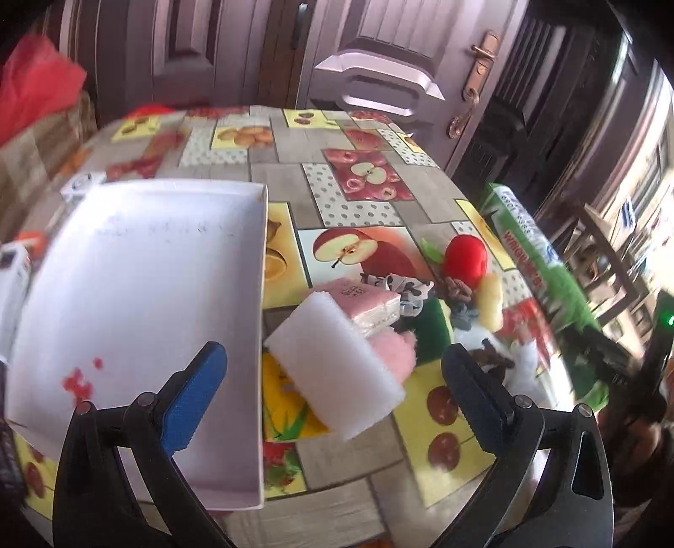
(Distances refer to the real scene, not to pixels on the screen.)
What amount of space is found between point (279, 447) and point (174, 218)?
27.2 centimetres

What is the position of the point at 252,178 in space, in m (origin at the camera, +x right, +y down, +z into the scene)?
(-0.118, -0.142, 0.351)

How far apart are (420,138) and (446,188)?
649 mm

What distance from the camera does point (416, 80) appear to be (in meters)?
0.717

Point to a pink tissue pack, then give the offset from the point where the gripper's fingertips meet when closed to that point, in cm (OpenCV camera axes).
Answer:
(367, 299), offset (2.5, -1.7, 5.8)

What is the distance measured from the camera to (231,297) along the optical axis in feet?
0.739

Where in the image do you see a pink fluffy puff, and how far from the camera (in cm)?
[396, 350], 19.0 cm

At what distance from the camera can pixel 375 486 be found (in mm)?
153

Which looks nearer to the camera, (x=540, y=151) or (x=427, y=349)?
(x=427, y=349)

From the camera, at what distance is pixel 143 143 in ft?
1.174

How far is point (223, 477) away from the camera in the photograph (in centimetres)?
13.4

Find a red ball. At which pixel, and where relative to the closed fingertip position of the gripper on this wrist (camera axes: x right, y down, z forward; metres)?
[466,253], offset (0.150, -0.059, 0.136)

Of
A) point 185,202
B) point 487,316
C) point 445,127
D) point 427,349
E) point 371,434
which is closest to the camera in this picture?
point 371,434

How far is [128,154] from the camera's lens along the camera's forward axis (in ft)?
1.089

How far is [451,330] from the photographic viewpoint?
0.215 meters

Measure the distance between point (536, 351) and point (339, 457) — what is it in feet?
0.744

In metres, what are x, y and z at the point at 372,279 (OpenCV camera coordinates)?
(0.038, 0.004, 0.250)

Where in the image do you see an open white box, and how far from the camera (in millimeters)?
[127,295], 195 millimeters

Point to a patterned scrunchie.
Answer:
[405, 287]

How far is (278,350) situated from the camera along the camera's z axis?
17.1 cm

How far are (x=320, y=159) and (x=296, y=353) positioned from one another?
0.363 meters

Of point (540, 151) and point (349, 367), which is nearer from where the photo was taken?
point (349, 367)

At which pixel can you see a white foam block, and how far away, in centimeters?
[337, 371], 15.0 centimeters
